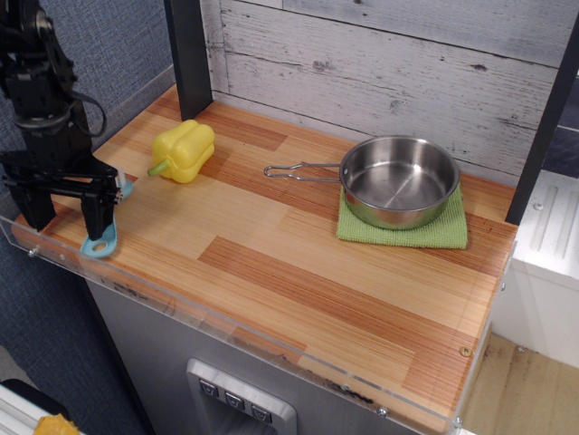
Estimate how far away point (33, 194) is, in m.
0.456
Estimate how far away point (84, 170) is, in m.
0.429
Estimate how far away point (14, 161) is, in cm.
43.5
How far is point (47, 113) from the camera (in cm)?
39.7
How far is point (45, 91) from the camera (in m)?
0.386
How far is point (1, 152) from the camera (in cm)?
44.5
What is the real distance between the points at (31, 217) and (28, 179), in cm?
3.5
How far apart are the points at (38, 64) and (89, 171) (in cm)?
8.5
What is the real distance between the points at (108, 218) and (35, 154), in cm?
8.2
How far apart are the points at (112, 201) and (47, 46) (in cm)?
12.7
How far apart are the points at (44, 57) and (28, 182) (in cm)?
10.5
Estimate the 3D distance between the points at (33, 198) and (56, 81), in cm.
11.7
